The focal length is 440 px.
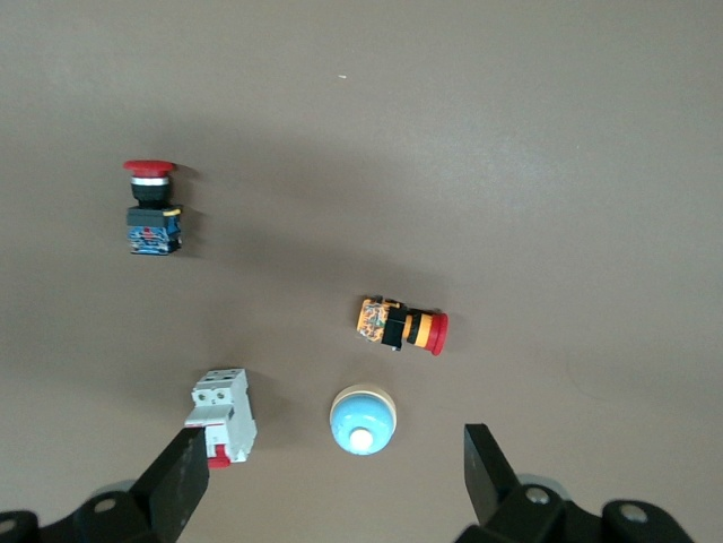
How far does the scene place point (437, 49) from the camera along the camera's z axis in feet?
1.145

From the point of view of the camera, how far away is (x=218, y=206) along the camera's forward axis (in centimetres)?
38.9

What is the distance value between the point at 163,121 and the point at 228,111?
0.192 ft

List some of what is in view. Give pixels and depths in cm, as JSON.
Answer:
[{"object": "bell", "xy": [363, 420], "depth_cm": 39.6}]

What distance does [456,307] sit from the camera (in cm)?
40.1

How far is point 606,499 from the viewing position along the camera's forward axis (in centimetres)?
44.1

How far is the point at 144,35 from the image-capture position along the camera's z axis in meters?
0.357

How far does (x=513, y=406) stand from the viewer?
422 mm

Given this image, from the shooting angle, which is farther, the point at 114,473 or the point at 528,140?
the point at 114,473

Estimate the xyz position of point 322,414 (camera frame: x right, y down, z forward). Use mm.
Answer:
(-41, 141, 435)

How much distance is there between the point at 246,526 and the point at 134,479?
130mm

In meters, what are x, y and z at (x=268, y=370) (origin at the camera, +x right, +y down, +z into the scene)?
(-0.093, 0.095, 0.426)

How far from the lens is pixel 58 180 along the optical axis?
0.389 metres

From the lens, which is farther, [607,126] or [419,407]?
[419,407]

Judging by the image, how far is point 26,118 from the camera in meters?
0.377

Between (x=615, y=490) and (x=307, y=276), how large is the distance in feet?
1.235

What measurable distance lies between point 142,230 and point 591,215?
38.2cm
